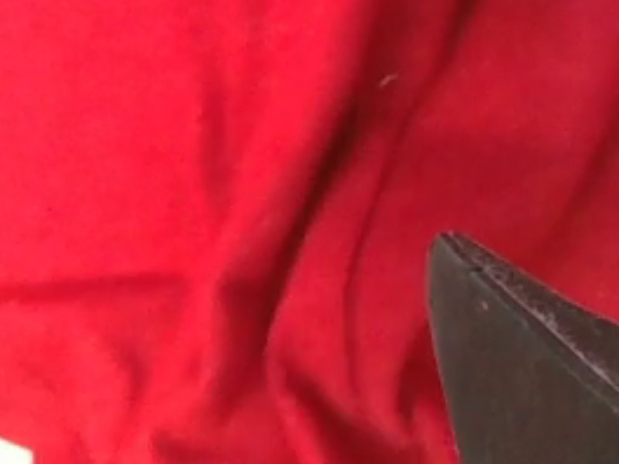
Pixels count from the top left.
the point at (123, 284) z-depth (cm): 28.0
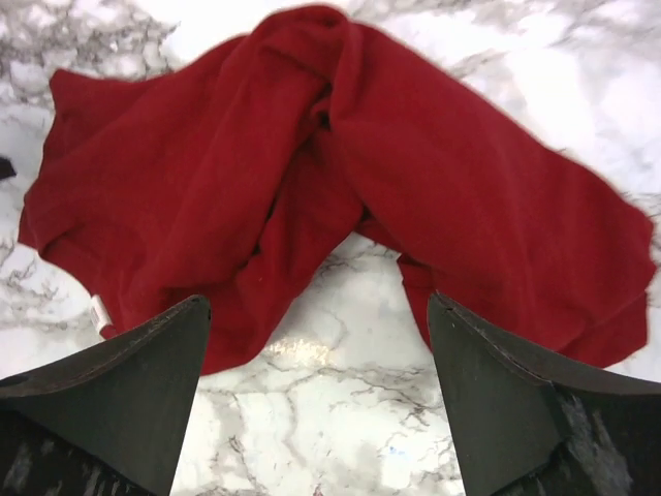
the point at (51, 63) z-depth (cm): 32.5
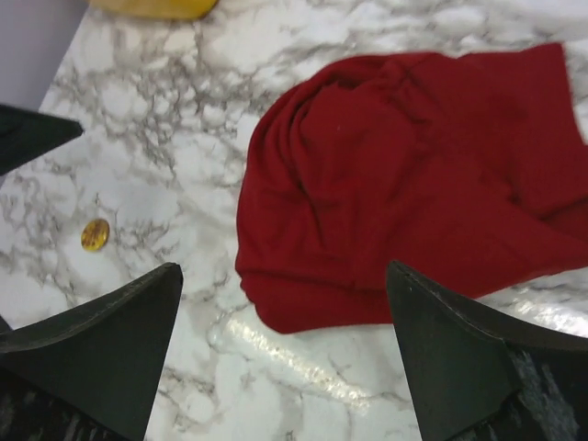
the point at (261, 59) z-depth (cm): 40.6
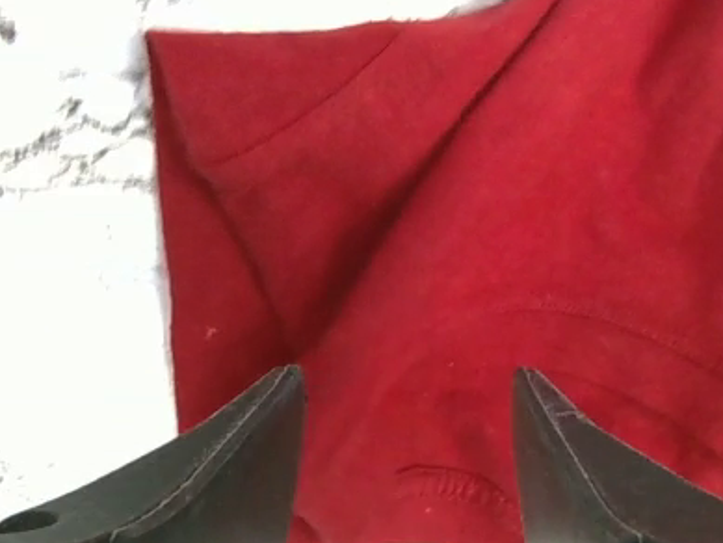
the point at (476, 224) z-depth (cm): 18.9
